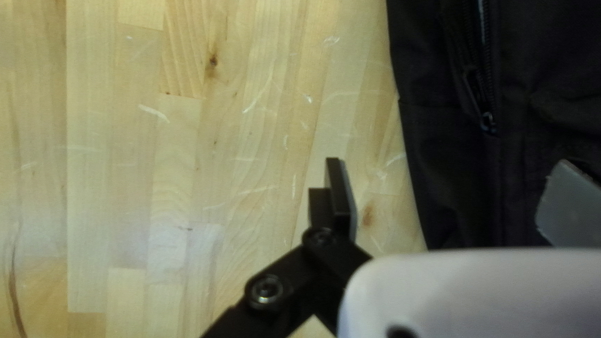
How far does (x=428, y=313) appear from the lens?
0.223 ft

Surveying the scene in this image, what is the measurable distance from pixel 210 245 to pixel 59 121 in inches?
5.46

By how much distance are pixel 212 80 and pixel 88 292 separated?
19.5 centimetres

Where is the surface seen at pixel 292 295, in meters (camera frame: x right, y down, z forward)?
(-0.002, 0.033, 0.094)

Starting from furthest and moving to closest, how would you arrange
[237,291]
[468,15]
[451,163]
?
1. [237,291]
2. [451,163]
3. [468,15]

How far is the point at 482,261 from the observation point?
0.256ft

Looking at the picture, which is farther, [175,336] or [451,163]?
[175,336]

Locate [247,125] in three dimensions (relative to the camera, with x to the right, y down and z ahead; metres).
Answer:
(-0.039, -0.032, 0.269)

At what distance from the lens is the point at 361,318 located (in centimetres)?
6.9

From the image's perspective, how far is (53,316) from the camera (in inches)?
11.36

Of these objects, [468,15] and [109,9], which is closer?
[109,9]

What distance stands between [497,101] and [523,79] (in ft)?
0.073

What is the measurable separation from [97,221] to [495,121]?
30.8 centimetres

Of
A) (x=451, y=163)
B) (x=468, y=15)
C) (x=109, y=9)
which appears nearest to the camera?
(x=109, y=9)

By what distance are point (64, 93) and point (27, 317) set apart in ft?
0.601

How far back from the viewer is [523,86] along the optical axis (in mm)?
264

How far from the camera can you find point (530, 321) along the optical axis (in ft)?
0.216

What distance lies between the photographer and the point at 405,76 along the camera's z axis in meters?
0.272

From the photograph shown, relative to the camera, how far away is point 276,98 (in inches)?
10.51

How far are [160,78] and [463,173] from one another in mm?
237

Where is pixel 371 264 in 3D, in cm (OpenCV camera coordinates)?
(1.6, 2.1, 8.0)

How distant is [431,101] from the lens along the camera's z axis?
0.908 ft

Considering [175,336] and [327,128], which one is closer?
[327,128]
